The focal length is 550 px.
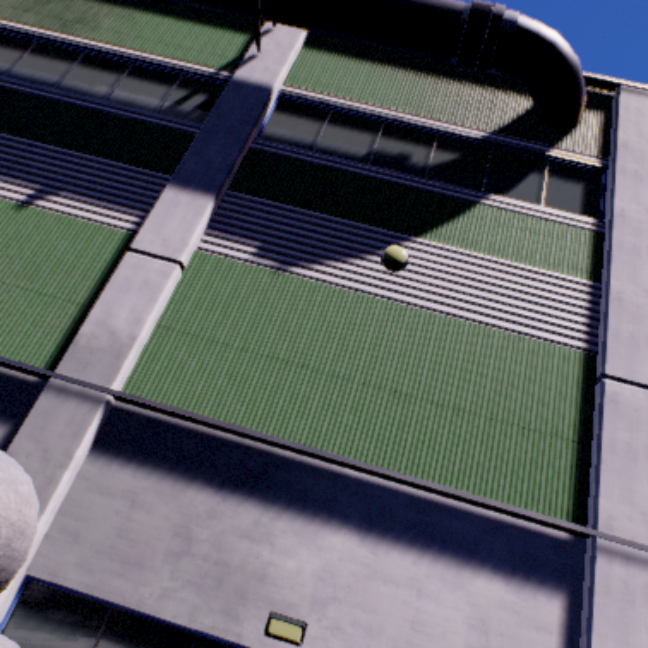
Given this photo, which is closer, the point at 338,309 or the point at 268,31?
the point at 338,309

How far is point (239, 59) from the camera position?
12.6 metres

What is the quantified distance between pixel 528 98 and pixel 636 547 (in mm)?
9443

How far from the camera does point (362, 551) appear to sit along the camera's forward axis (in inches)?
282

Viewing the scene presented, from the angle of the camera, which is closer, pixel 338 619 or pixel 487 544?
pixel 338 619

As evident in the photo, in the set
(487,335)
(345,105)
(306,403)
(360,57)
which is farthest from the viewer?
(360,57)

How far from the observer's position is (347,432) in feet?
26.3

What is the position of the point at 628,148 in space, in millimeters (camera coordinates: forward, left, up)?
(11162, -6162, 3521)

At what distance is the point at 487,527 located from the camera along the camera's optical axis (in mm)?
7364

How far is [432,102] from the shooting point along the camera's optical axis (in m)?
12.0

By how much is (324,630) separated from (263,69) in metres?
10.8

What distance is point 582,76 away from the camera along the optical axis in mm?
11134

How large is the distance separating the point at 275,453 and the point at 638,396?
559cm

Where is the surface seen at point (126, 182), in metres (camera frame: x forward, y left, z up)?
(10.52, 3.68, 2.61)

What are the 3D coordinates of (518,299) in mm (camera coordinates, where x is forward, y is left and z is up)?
(9394, -3358, 407)

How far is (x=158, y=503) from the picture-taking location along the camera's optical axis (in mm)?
7423

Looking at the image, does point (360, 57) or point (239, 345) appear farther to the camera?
point (360, 57)

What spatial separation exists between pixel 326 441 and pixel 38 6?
12473 millimetres

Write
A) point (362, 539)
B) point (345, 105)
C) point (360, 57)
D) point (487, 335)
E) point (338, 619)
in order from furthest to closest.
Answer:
point (360, 57), point (345, 105), point (487, 335), point (362, 539), point (338, 619)

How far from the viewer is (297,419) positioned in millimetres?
8121

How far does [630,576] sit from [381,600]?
326cm

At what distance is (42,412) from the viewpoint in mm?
7851

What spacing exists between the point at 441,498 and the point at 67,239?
24.9 ft
